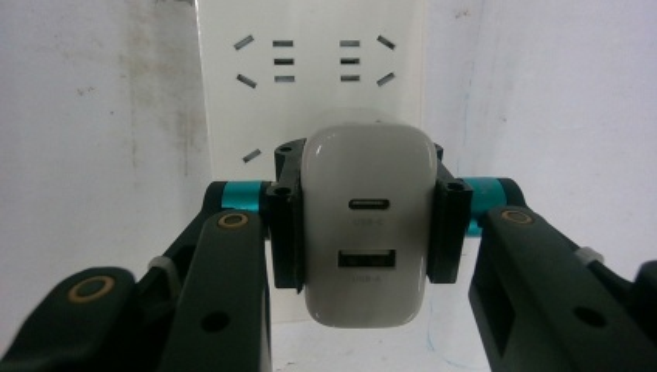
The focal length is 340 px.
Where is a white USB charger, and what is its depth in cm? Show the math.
Position in the image: (368, 225)
Opposite edges: (368, 124), (368, 327)
Span in pixels = 327 - 124 = 203 px
True span ~ 5.9 cm
Depth = focal length * true span / span in pixels = 340 * 5.9 / 203 = 9.9 cm
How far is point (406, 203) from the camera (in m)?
0.089
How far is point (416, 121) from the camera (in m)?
0.134
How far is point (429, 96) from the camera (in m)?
0.164
